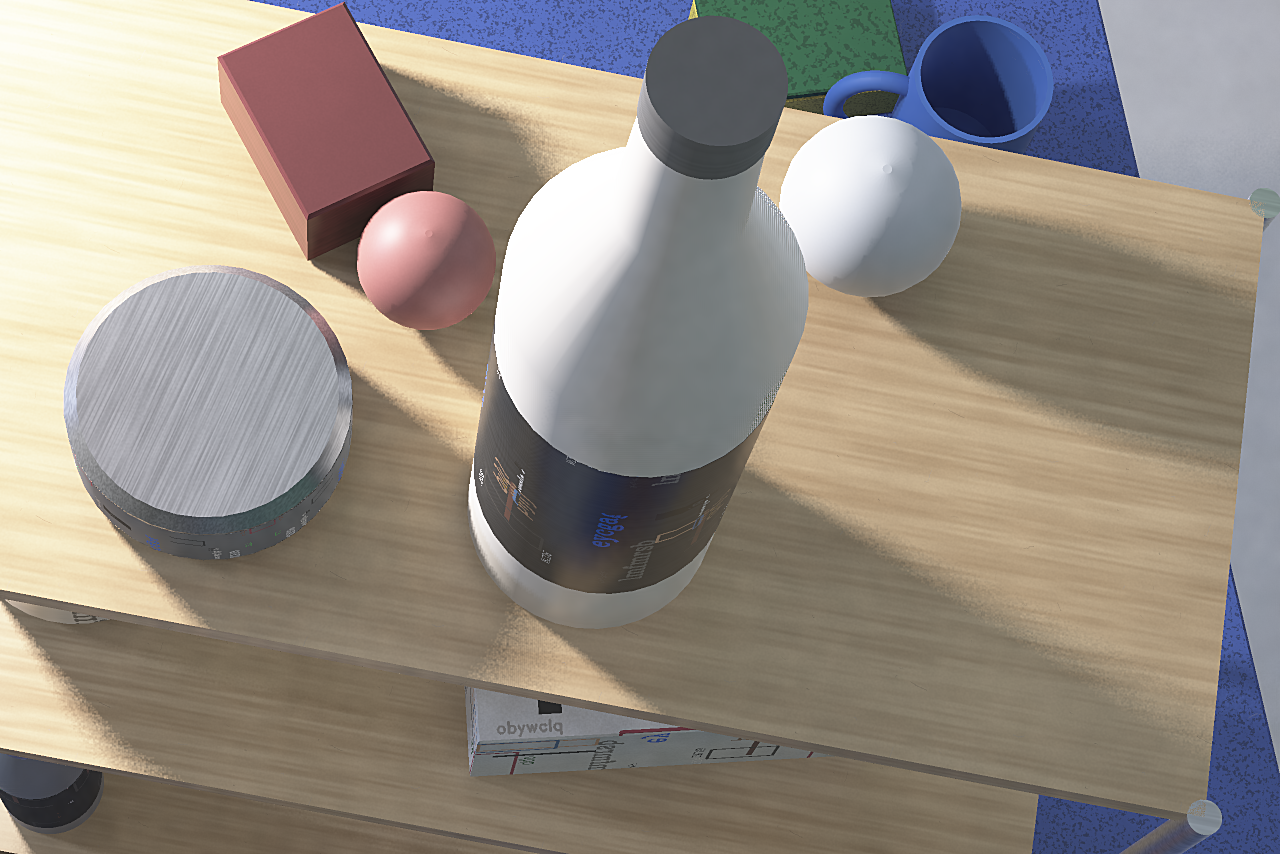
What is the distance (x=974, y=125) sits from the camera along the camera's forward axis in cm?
147.4

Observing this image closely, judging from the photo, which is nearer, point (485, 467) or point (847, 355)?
point (485, 467)

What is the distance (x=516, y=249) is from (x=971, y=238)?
10.42 inches

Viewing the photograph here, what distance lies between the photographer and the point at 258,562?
85.1 centimetres

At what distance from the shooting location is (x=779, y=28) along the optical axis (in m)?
1.44

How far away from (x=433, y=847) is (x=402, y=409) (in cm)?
48.5

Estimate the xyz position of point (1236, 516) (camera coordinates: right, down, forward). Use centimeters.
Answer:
(49.1, 7.4, 231.1)

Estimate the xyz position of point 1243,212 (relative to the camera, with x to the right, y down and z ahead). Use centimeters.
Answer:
(19.9, -7.1, 92.4)

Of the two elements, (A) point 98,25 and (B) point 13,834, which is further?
(B) point 13,834

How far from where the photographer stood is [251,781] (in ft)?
3.51

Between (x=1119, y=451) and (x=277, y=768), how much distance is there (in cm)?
36.4

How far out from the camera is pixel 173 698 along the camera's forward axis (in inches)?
42.43

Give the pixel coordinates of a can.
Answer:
(209, 411)

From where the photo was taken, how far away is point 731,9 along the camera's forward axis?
4.731 ft

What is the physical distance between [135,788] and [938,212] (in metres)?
0.60

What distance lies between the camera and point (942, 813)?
3.591 ft

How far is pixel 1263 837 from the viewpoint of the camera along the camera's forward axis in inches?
53.87

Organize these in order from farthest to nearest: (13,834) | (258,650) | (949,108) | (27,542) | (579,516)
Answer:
(949,108), (13,834), (258,650), (27,542), (579,516)
